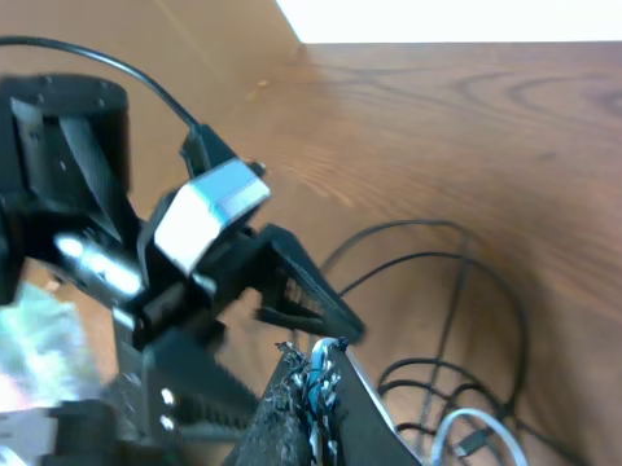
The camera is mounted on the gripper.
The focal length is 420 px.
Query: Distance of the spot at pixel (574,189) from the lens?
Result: approx. 440mm
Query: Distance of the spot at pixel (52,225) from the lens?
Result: approx. 234mm
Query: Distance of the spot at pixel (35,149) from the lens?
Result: approx. 202mm
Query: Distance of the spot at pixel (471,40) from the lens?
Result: approx. 679mm
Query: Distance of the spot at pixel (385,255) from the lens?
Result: approx. 520mm
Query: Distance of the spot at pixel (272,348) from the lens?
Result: approx. 530mm
